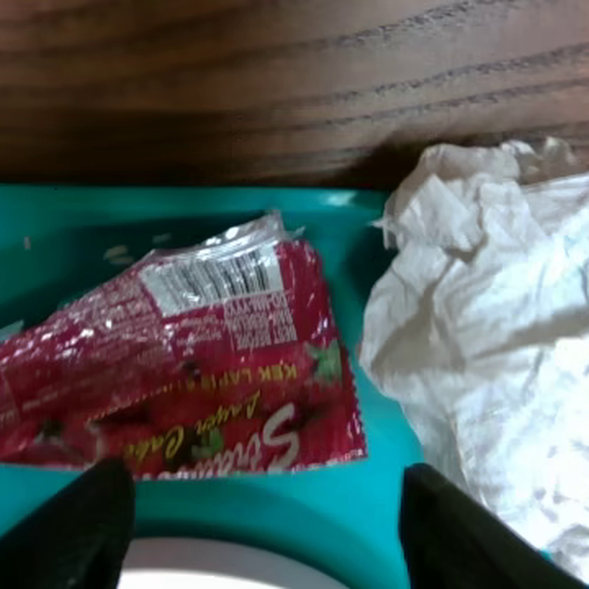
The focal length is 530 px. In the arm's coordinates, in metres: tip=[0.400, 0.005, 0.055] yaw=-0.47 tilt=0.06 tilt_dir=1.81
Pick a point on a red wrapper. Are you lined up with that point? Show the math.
Red wrapper: at (180, 375)
Where the gripper would land: (273, 360)
Offset right in the image ≈ -0.023 m
Offset up in the image ≈ -0.005 m
Image right, in the arm's axes = (cos(yaw), sin(yaw)) = (cos(-0.47), sin(-0.47)) = (0.892, -0.453)
Image up, in the arm's axes = (-sin(yaw), cos(yaw)) = (0.453, 0.892)
Move = offset right × image right + offset up × image up = -0.023 × (0.892, -0.453) + (-0.005) × (0.453, 0.892) = (-0.023, 0.006) m
Target = tip + move = (0.400, 0.005) + (-0.023, 0.006) = (0.377, 0.011) m
Distance to move = √((-0.023)² + 0.006²) = 0.024 m
Lined up (within 0.02 m)? 0.024 ≥ 0.02, so no
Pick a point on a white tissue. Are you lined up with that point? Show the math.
White tissue: at (522, 310)
Where the gripper would land: (273, 360)
Offset right in the image ≈ 0.048 m
Offset up in the image ≈ 0.027 m
Image right, in the arm's axes = (cos(yaw), sin(yaw)) = (cos(-0.47), sin(-0.47)) = (0.892, -0.453)
Image up, in the arm's axes = (-sin(yaw), cos(yaw)) = (0.453, 0.892)
Move = offset right × image right + offset up × image up = 0.048 × (0.892, -0.453) + 0.027 × (0.453, 0.892) = (0.055, 0.002) m
Target = tip + move = (0.400, 0.005) + (0.055, 0.002) = (0.455, 0.007) m
Distance to move = √(0.055² + 0.002²) = 0.055 m
Lined up (within 0.02 m)? 0.055 ≥ 0.02, so no
